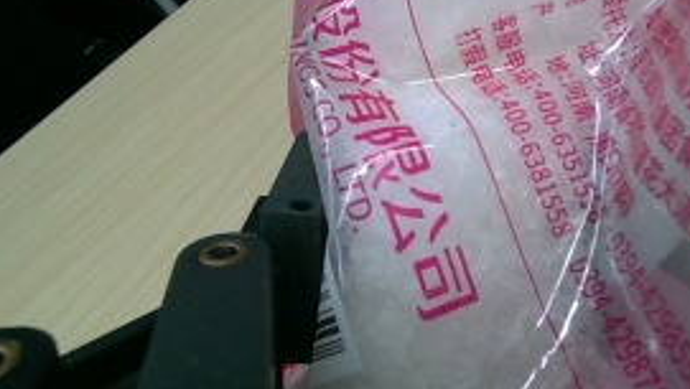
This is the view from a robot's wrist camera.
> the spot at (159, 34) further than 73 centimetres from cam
nope
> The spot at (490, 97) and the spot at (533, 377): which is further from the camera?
The spot at (490, 97) sits farther back.
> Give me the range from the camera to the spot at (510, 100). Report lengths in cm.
Roughly 11.2 centimetres.
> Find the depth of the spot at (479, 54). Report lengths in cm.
11.8 centimetres.
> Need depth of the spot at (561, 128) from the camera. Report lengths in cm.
That's 10.4 centimetres.
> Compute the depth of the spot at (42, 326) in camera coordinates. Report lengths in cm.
That's 31.8 centimetres.
